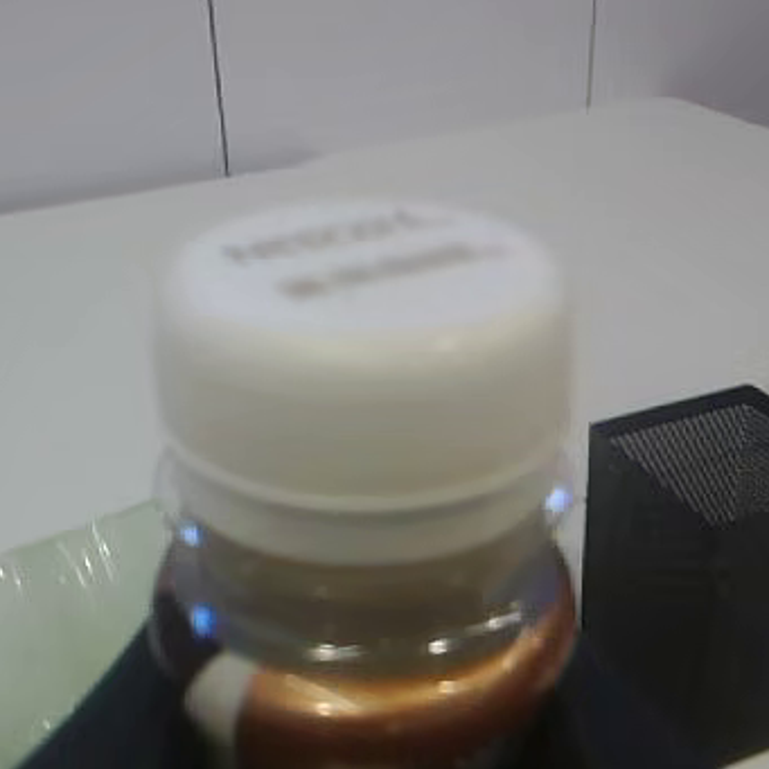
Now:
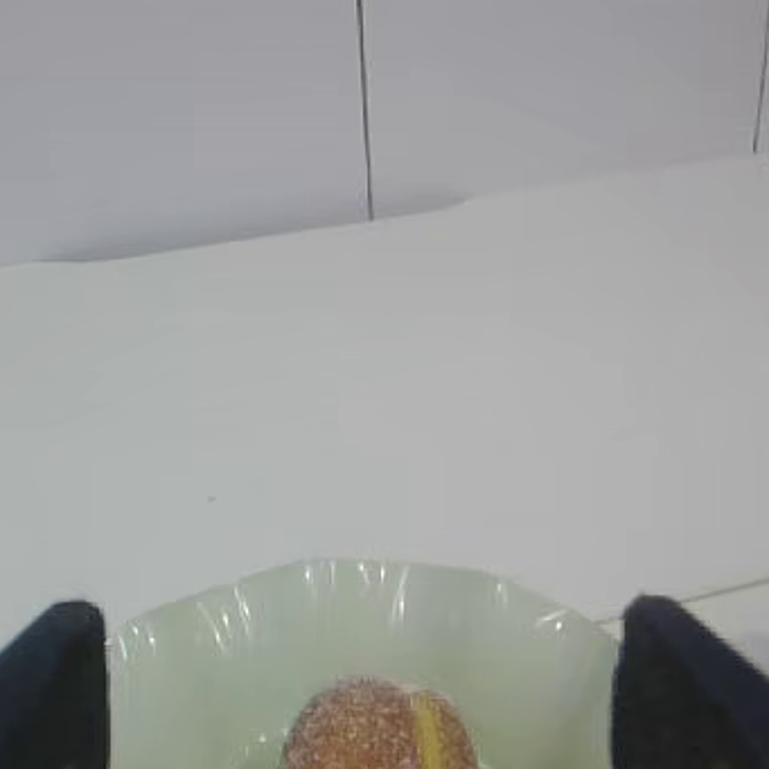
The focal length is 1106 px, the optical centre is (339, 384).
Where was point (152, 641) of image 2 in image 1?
[18, 584]
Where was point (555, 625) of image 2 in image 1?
hidden
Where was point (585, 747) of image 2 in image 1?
hidden
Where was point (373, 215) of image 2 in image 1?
[228, 171]
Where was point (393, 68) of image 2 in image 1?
[241, 29]
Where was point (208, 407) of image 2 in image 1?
[68, 364]
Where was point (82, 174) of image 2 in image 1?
out of view
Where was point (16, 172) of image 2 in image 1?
out of view
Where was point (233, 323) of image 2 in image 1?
[92, 283]
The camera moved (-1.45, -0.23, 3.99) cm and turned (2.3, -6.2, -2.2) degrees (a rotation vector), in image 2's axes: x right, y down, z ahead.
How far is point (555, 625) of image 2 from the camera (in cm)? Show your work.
In image 1: hidden, so can't triangulate
Depth ≈ 39.5 cm
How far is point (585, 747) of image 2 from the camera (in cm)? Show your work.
In image 1: hidden, so can't triangulate
Depth ≈ 36.7 cm
